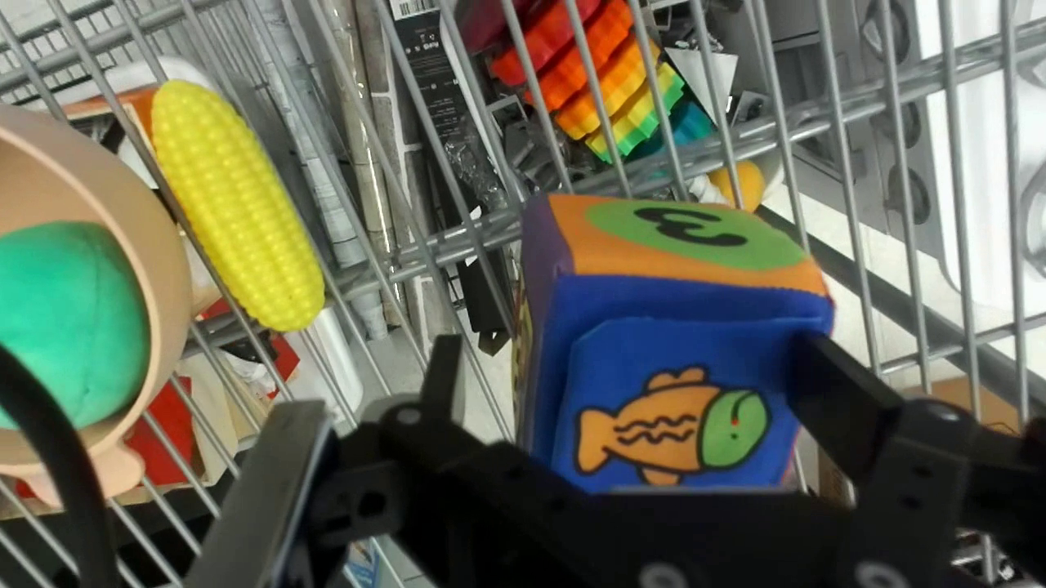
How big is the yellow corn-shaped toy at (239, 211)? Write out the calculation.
Physical size: about 9.1 cm
Edges: (171, 80), (301, 328)
Size in the image = sqrt((301 - 171)^2 + (328 - 80)^2) = 280 px
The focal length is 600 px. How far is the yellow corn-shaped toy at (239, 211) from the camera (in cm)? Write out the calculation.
Distance = focal length * physical size / size in the image = 600 * 9.1 / 280 = 19.5 cm
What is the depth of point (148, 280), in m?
0.178
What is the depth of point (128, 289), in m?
0.188
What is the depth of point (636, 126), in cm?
55.0
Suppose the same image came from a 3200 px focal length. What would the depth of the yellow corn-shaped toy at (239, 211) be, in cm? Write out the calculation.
Distance = focal length * physical size / size in the image = 3200 * 9.1 / 280 = 104.0 cm
